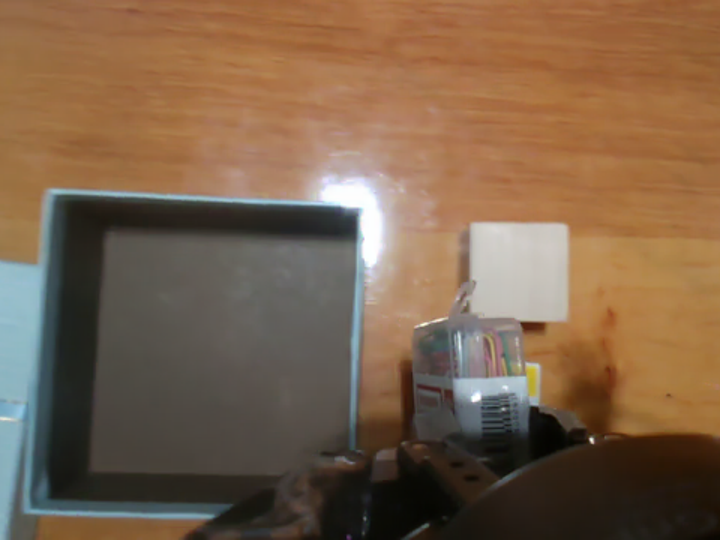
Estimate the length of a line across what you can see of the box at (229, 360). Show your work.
Real size ≈ 15.9 cm
Edge pixels: (39, 351), (356, 367)
Apparent size = √((356 − 39)² + (367 − 351)²) = 317 px
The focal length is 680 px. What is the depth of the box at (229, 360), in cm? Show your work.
Distance from the camera = focal length × real size / apparent size = 680 × 15.9 / 317 = 34.1 cm
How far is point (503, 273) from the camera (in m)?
0.337
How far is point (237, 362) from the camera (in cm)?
37.7
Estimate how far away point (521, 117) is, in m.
0.393
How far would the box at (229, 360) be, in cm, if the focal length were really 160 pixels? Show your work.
Distance from the camera = focal length × real size / apparent size = 160 × 15.9 / 317 = 8.0 cm
